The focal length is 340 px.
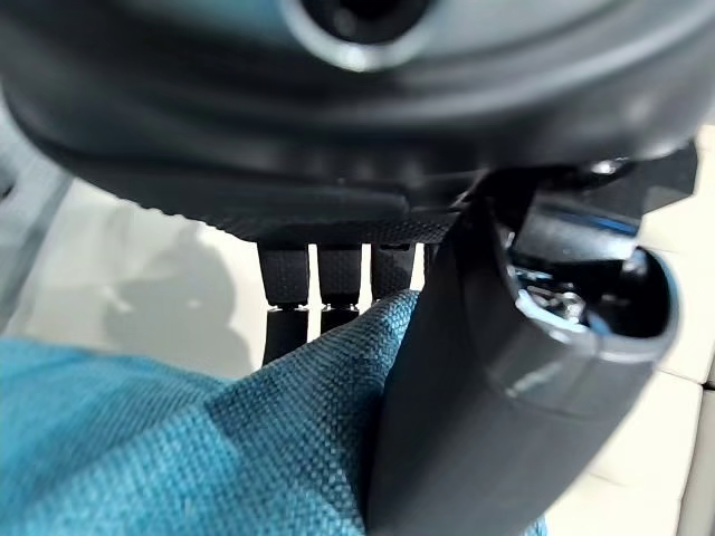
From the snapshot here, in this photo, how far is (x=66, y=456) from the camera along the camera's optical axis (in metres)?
0.076

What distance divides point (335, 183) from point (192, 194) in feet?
0.094

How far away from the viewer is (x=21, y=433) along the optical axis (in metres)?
0.080

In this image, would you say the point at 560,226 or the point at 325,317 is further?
the point at 325,317

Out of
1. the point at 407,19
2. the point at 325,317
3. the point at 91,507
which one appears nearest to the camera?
the point at 407,19

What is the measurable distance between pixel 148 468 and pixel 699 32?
118 mm

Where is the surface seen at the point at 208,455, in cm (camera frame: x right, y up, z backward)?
(-3.6, -3.8, -7.3)

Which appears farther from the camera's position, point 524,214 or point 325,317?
point 325,317

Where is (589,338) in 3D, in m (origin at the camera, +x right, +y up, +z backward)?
(0.032, -0.008, -0.050)

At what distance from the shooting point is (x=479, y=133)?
2.02 inches

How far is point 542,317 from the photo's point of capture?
0.052 m

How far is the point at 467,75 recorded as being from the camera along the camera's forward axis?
1.81 inches

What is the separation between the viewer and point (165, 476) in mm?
72

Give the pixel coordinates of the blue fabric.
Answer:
(201, 448)

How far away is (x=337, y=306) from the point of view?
5.68 inches

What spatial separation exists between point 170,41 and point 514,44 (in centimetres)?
4.5

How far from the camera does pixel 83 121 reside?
5.2 centimetres

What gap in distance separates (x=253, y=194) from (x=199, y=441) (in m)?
0.055
